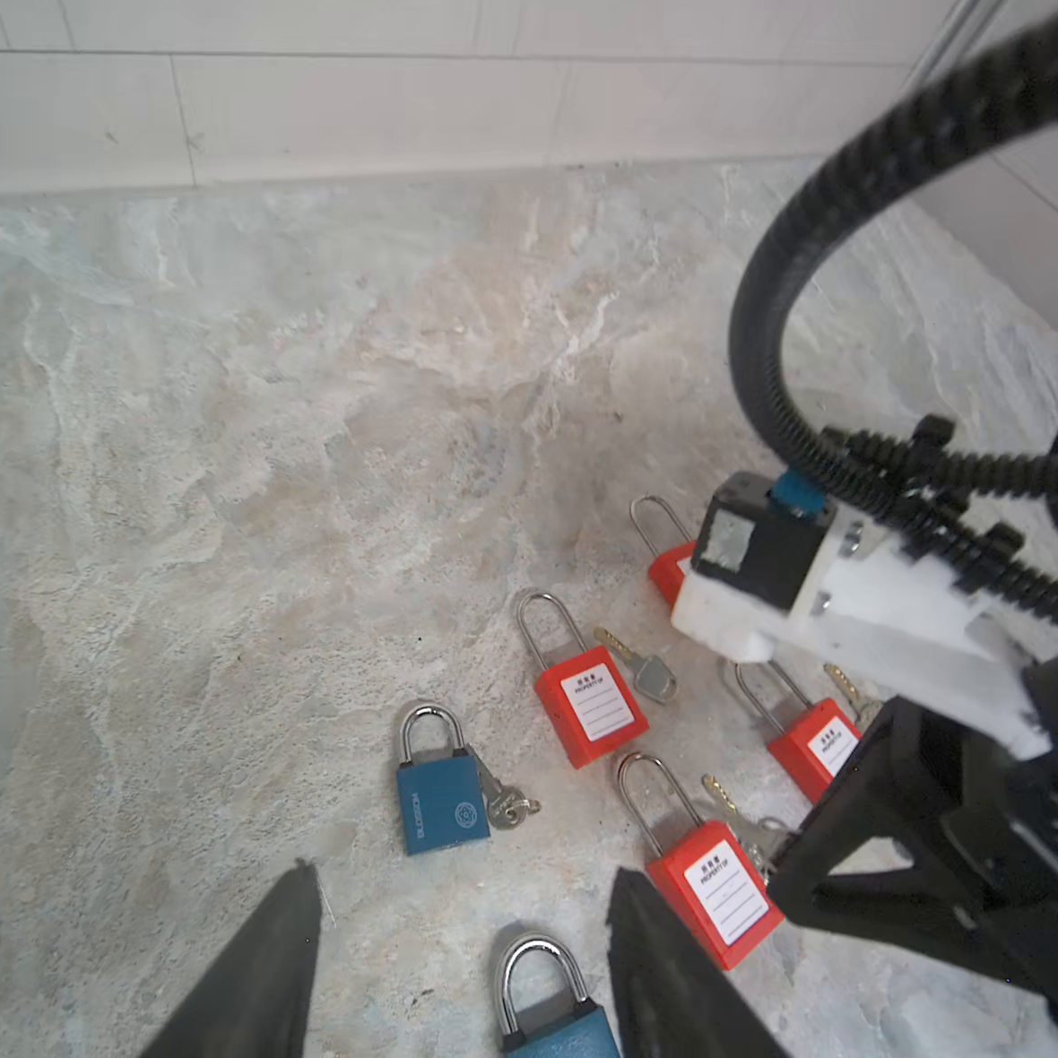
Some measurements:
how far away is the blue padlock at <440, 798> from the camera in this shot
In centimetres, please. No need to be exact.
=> approximately 27 cm
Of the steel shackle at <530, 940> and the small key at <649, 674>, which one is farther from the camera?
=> the small key
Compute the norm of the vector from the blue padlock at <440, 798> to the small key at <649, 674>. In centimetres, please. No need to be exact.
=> approximately 13 cm
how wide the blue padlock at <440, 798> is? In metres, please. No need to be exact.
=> approximately 0.04 m
